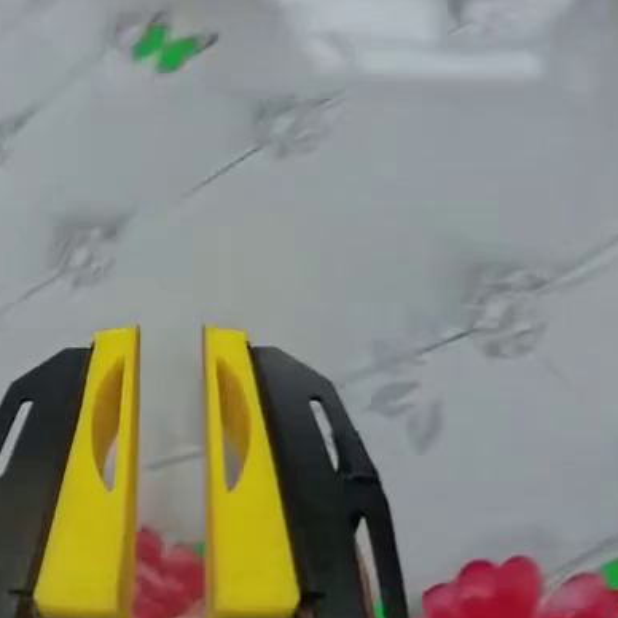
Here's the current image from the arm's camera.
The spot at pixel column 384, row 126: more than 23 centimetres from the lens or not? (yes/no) No.
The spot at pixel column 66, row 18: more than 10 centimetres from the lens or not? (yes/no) Yes.
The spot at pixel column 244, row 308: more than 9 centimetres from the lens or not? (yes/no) Yes.
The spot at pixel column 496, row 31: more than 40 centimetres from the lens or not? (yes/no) No.
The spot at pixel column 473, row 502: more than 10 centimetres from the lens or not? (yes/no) Yes.
